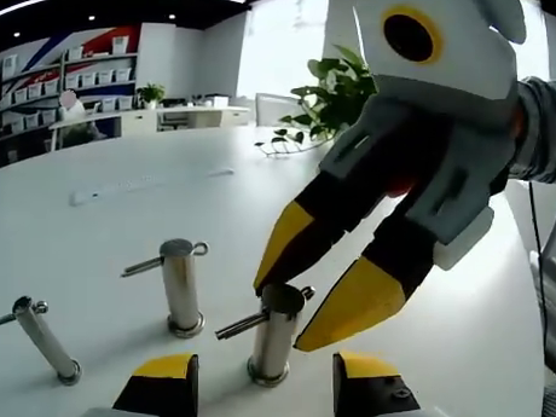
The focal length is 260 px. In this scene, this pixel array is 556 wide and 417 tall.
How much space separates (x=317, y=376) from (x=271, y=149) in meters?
0.657

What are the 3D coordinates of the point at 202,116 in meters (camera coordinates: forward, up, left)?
(3.177, 1.257, 0.979)

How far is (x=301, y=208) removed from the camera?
0.407 feet

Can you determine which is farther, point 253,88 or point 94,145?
point 253,88

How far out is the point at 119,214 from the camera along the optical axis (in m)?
0.280

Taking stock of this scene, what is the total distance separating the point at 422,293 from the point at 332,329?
19.0 cm

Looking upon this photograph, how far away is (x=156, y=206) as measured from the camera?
31.4 cm

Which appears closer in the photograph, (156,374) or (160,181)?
(156,374)

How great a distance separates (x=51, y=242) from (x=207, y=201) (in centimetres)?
21.7

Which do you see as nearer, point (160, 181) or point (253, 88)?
point (160, 181)

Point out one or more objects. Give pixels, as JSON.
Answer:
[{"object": "cotter pin", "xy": [241, 326]}]

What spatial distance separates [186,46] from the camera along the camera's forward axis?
4393 millimetres

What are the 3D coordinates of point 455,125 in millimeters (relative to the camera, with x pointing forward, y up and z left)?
(95, 42, -83)

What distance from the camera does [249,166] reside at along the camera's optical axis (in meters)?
0.542

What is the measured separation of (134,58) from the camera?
12.430 feet

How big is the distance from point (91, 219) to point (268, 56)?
153.62 inches

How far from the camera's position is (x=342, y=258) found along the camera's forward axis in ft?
0.864

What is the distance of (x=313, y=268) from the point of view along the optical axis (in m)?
0.238
